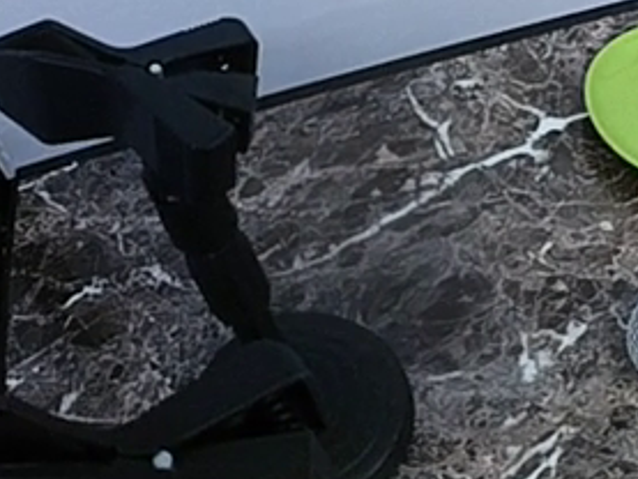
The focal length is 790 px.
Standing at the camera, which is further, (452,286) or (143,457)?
(452,286)

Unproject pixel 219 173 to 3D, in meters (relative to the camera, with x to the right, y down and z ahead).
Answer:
(-0.028, -0.018, 0.218)

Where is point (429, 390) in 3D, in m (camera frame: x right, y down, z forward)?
(0.053, 0.075, 0.383)

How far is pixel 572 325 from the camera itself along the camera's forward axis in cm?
38.6

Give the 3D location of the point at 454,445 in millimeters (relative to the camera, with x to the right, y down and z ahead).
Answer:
(63, 98, 362)

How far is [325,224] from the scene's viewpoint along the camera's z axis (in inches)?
18.02

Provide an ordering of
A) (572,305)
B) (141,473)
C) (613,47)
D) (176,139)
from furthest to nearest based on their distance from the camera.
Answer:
(613,47) → (572,305) → (176,139) → (141,473)

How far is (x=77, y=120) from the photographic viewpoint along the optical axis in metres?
0.218

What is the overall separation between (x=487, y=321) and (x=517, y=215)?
0.071 meters

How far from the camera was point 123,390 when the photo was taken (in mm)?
415

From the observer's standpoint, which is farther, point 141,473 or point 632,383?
point 632,383

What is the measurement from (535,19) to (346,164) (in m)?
0.199

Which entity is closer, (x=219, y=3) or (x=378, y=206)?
(x=378, y=206)

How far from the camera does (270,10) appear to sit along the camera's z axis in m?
0.511

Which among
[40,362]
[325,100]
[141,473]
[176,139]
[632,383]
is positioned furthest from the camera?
[325,100]

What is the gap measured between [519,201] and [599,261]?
6.1cm

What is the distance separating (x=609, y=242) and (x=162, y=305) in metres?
0.251

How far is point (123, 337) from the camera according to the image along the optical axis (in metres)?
0.437

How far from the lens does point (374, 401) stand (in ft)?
1.206

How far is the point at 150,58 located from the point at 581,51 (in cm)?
37.8

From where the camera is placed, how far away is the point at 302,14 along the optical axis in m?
0.520

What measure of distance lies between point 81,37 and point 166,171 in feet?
0.145

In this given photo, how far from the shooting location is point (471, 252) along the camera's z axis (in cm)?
42.7
